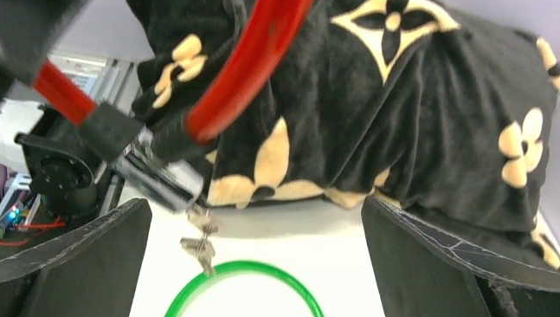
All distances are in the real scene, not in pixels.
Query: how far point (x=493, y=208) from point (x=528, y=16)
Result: 13.3 in
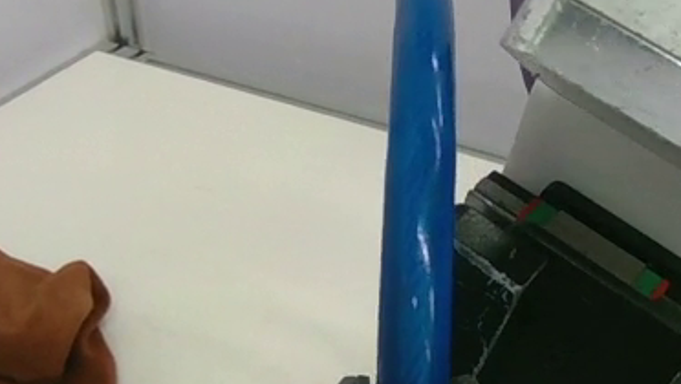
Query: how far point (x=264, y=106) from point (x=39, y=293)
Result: 15.4 in
